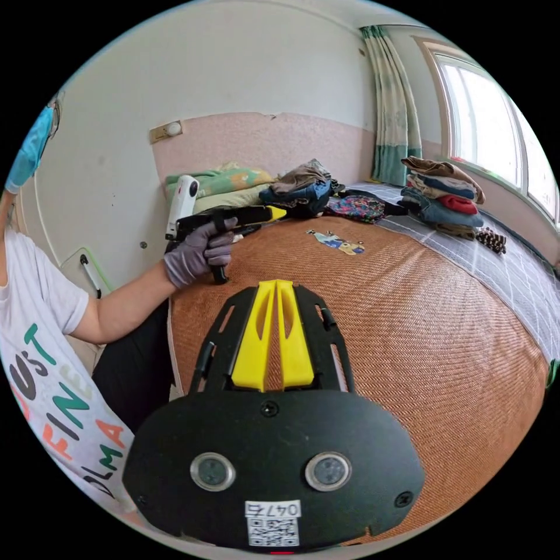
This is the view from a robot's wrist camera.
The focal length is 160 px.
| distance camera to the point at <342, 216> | 31.3 inches |
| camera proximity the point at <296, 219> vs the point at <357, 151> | the point at <296, 219> |
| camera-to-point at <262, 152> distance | 45.6 inches |
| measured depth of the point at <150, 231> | 40.4 inches |
